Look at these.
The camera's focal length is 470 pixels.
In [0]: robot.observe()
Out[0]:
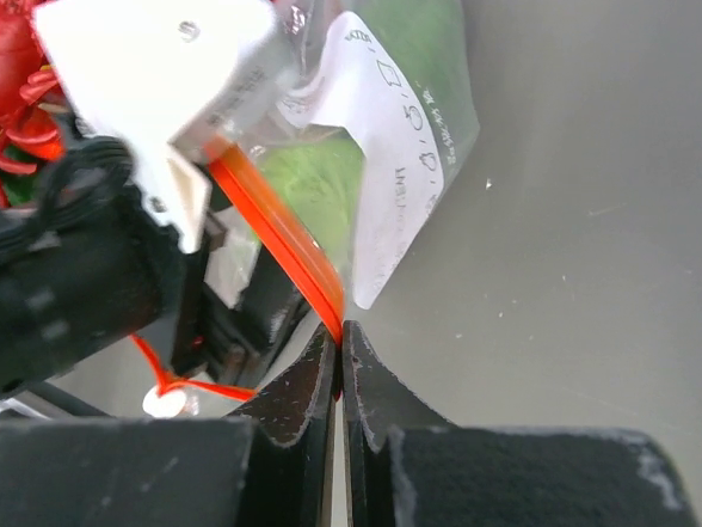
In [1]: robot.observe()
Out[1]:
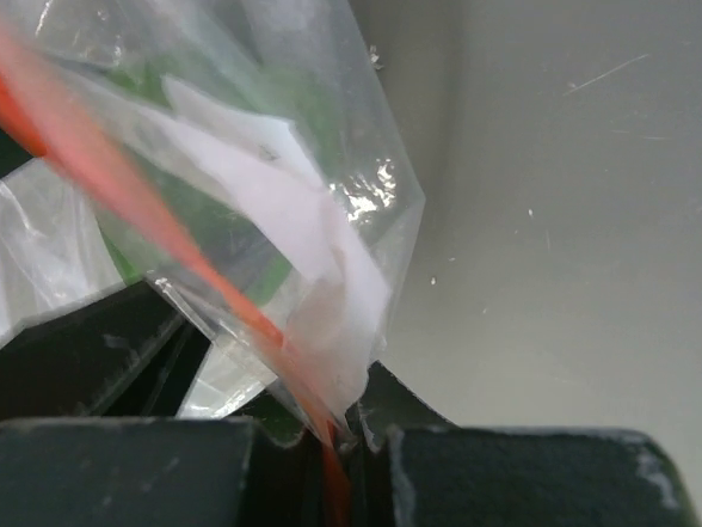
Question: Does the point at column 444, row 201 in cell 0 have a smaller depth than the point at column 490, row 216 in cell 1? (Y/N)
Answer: N.

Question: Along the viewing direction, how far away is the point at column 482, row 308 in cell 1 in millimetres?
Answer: 192 millimeters.

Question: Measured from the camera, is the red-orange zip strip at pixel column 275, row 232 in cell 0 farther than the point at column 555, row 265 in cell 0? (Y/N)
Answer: N.

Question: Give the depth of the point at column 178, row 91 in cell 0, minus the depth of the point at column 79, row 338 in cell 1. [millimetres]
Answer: 31 millimeters.

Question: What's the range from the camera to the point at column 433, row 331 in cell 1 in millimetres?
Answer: 205 millimeters.

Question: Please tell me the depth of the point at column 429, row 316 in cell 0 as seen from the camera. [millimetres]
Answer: 338 millimeters.

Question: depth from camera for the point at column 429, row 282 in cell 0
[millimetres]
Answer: 336 millimeters.

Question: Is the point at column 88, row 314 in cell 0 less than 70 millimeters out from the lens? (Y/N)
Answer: N.

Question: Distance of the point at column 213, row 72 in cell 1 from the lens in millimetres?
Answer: 188 millimeters.

